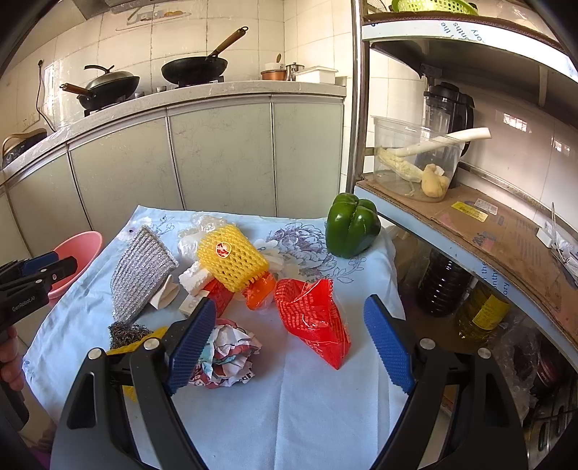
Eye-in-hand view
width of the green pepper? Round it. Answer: approximately 7 cm
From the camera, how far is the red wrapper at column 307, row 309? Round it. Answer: approximately 18 cm
